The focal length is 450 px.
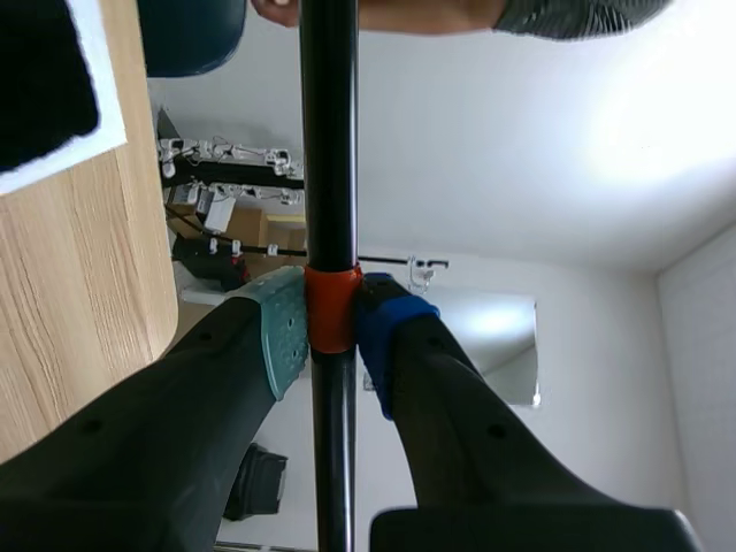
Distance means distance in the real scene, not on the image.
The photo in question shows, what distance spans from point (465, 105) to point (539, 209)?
2.492ft

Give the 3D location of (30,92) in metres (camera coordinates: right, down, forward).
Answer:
(-0.171, -0.090, 0.221)

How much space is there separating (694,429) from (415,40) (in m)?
2.154

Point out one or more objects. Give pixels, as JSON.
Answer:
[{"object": "rod", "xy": [329, 138]}]

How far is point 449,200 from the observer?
211.2 cm

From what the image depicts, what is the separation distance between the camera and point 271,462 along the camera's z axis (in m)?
2.114

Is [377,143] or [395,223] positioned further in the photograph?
[395,223]

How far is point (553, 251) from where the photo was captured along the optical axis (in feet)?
7.977

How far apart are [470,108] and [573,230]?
984 millimetres

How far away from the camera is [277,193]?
1931mm

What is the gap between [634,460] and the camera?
2.225 m

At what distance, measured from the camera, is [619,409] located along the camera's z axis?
90.94 inches

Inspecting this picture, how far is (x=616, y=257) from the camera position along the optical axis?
94.86 inches

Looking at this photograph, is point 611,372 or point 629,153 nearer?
point 629,153

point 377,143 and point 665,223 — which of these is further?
point 665,223

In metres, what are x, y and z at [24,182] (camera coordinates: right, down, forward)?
(-0.180, -0.047, 0.228)

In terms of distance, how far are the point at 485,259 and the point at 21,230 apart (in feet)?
8.093

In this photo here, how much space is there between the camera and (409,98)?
155.5 centimetres
